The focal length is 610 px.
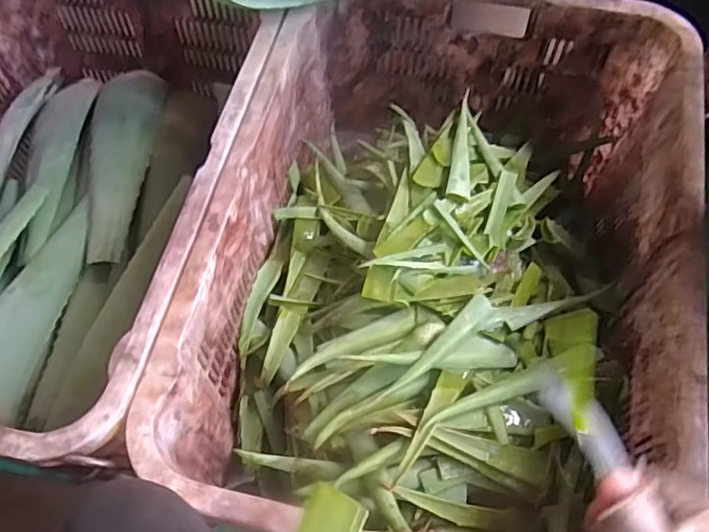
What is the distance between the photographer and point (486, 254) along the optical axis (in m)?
0.709

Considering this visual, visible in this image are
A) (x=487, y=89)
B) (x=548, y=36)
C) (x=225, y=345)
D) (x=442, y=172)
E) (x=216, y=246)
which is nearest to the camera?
(x=216, y=246)

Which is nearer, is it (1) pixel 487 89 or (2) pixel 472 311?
(2) pixel 472 311

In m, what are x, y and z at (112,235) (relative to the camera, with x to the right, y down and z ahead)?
(-0.342, -0.041, 0.864)

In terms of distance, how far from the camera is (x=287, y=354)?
70.2 cm

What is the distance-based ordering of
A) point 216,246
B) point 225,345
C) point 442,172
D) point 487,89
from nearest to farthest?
point 216,246 < point 225,345 < point 442,172 < point 487,89

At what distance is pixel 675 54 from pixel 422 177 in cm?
32.8

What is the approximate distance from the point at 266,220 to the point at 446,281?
243 mm

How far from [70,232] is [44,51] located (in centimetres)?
35.5

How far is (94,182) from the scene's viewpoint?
0.897m

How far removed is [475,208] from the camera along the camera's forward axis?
2.373 feet

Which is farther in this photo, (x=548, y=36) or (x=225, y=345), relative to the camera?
(x=548, y=36)

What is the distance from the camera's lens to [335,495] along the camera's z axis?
11.78 inches

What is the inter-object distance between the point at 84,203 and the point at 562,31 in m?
0.690

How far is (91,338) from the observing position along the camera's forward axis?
79.2 centimetres

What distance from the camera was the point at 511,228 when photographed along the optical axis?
2.414 feet

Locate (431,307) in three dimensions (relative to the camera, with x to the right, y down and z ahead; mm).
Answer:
(82, 46, 663)

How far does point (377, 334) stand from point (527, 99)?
1.529 ft

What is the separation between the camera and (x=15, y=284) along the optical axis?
832mm

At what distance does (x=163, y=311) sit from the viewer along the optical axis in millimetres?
563

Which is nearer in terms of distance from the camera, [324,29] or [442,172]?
[442,172]

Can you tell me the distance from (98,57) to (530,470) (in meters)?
0.928

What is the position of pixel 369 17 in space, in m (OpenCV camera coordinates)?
(0.019, -0.333, 0.873)
